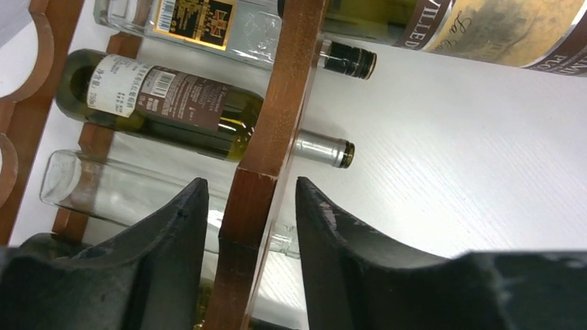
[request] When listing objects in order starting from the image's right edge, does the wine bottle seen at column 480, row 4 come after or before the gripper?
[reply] Before
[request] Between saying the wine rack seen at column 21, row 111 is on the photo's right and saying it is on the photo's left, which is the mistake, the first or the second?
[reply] The first
